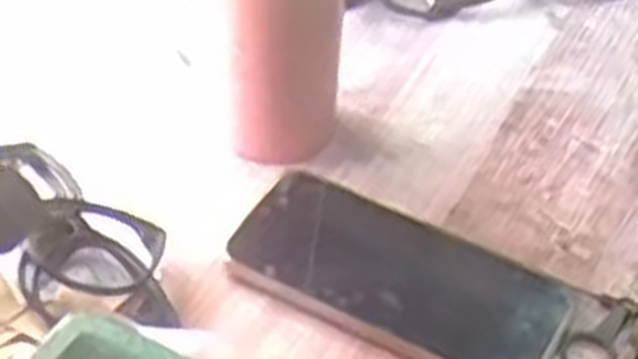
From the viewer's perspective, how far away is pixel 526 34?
738 millimetres

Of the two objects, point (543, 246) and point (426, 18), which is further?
point (426, 18)

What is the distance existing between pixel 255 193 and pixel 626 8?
0.28m

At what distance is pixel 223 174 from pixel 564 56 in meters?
0.22

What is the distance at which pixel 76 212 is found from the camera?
55.8 cm

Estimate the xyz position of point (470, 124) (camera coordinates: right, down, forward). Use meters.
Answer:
(0.085, -0.031, 0.675)

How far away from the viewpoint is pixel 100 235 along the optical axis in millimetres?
563

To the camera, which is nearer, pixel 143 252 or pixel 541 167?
pixel 143 252

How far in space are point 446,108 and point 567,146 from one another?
0.07 metres

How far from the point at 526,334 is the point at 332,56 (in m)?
0.17

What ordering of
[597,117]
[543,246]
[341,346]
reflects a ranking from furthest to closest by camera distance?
[597,117] > [543,246] > [341,346]

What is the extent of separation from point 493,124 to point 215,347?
0.780ft

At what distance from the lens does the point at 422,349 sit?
541mm

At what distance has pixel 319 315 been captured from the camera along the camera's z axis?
556 millimetres

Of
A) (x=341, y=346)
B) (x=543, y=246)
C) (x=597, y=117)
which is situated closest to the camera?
(x=341, y=346)

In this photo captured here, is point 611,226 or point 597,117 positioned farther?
point 597,117

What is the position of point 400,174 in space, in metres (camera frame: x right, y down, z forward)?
(0.044, -0.002, 0.646)

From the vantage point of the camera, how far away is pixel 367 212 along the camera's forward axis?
1.930ft

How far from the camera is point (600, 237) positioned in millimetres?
611

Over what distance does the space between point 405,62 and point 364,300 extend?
0.679ft

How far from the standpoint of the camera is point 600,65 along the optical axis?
28.02 inches

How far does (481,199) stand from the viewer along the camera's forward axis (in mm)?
627

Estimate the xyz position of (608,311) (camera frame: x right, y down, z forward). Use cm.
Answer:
(13.8, 6.3, 57.3)
